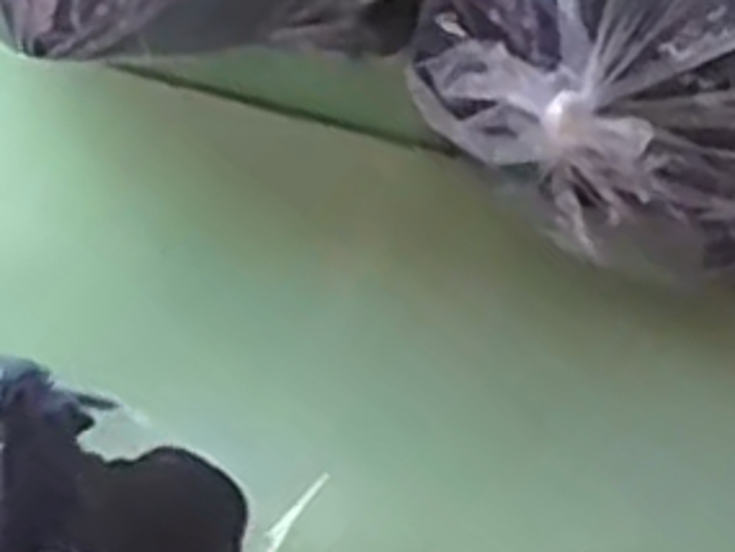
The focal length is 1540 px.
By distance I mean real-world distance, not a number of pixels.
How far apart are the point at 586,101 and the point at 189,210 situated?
0.272 meters

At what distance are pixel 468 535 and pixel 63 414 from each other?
0.785 feet

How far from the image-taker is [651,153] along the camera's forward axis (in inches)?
32.96

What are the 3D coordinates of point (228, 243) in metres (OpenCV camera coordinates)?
(-0.086, -0.020, 0.950)

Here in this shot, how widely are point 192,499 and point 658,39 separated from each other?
1.104ft

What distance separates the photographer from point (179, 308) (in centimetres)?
92.4

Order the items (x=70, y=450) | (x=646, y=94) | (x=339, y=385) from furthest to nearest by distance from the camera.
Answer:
(x=339, y=385) → (x=646, y=94) → (x=70, y=450)

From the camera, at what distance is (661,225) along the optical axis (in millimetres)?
870

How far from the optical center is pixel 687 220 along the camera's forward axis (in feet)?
2.828

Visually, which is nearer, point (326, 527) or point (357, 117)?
point (326, 527)

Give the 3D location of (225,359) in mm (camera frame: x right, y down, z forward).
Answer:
(-84, 50, 914)

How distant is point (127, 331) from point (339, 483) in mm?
156

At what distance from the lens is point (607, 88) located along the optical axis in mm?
808

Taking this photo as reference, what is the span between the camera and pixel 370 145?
0.987 meters

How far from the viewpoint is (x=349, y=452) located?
0.890 m

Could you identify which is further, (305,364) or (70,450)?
(305,364)

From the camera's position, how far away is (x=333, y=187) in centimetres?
97.5

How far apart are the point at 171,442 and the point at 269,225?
212 mm

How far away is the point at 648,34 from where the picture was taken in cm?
79.7

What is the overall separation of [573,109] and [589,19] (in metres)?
0.048

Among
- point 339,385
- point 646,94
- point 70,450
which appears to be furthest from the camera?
point 339,385

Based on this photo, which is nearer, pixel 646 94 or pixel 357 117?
pixel 646 94

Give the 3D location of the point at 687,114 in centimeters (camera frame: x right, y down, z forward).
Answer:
(17.2, -8.7, 82.4)
